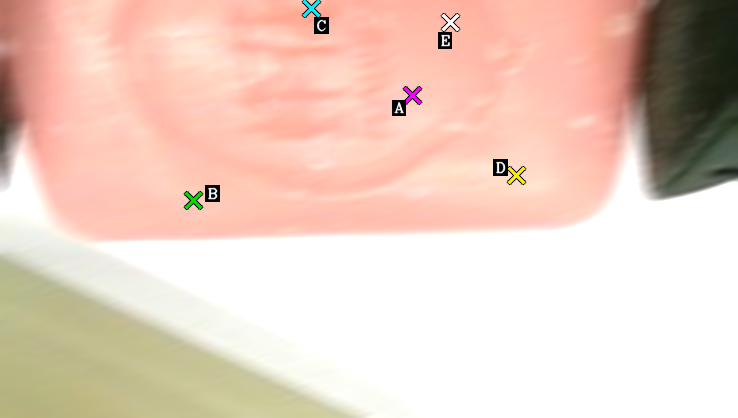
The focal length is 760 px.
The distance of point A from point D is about 15 mm.
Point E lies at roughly 76 mm from the camera.
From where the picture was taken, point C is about 75 mm away.
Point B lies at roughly 85 mm from the camera.
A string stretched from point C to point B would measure 26 mm.
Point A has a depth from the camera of 79 mm.
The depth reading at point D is 84 mm.
